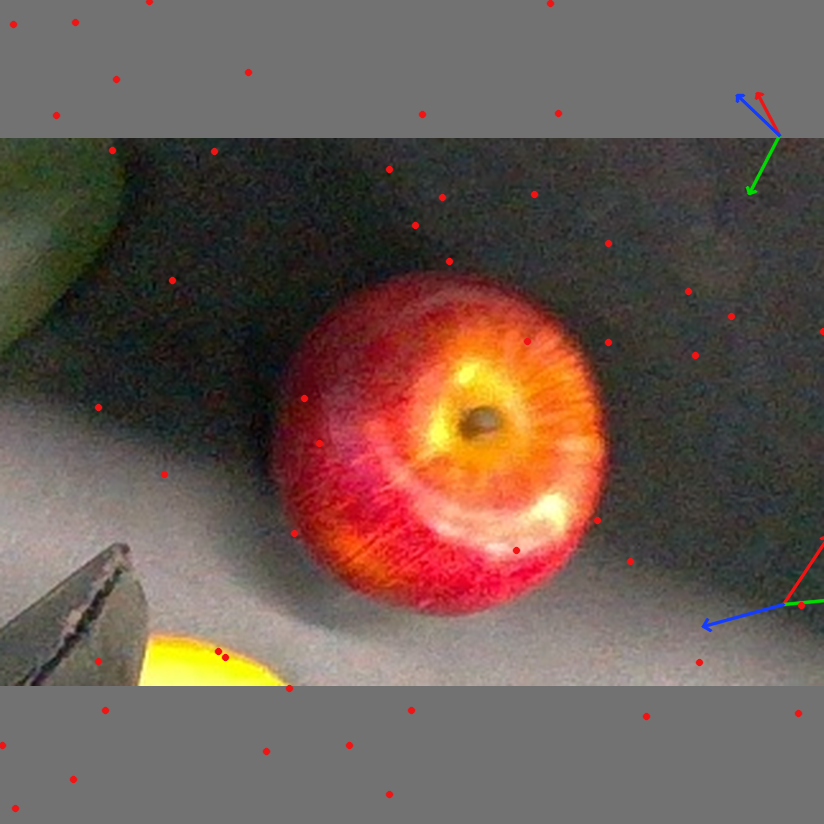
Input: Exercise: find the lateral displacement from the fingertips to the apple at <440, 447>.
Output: Left: 1.3 cm
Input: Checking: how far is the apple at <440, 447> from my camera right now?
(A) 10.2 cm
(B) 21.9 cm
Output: B
